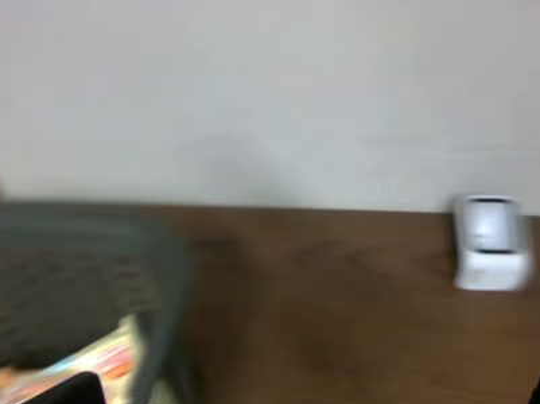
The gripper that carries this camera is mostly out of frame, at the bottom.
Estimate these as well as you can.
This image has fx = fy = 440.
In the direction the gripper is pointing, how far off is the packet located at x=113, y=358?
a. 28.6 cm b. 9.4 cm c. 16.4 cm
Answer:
a
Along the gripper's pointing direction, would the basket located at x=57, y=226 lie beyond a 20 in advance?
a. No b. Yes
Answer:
a
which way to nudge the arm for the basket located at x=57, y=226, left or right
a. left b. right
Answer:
a
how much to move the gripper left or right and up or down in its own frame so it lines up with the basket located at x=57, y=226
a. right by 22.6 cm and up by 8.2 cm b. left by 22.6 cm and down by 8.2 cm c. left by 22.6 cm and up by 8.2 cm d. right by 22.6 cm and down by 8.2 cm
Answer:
b
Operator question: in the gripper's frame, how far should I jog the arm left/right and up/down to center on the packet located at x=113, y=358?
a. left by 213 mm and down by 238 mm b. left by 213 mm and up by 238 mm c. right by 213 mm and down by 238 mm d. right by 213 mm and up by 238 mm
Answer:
a
